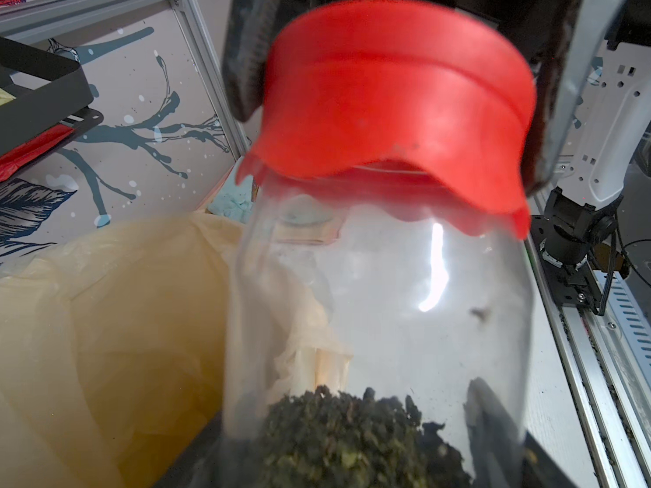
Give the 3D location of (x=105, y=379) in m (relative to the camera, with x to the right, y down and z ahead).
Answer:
(-0.205, 0.119, 0.303)

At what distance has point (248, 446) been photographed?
77mm

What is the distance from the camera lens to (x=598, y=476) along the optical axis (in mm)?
322

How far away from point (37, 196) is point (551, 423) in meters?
0.772

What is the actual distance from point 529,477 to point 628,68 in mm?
406

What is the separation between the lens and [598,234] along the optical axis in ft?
1.348

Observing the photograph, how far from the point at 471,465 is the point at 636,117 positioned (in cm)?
41.9

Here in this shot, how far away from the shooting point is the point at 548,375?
393 mm

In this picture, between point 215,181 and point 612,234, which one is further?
point 215,181

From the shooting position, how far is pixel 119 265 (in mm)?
277

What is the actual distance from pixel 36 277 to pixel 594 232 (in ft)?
2.147

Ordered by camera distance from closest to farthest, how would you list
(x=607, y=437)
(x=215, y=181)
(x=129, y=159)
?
(x=607, y=437), (x=129, y=159), (x=215, y=181)

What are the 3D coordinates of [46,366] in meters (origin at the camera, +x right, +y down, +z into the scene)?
(-0.221, 0.091, 0.261)

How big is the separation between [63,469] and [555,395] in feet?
1.740

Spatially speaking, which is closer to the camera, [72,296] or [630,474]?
[72,296]

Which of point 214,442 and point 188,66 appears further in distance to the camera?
point 188,66

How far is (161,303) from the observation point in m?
0.309

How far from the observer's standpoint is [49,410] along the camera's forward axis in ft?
0.848

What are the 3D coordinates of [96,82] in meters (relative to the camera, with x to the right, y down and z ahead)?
(-0.387, -0.259, 0.533)

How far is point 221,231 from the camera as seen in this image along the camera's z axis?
0.258 meters

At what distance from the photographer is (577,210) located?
0.401 m

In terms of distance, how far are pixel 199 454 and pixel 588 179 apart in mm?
492

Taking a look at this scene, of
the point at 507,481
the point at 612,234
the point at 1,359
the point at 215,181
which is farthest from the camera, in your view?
the point at 215,181
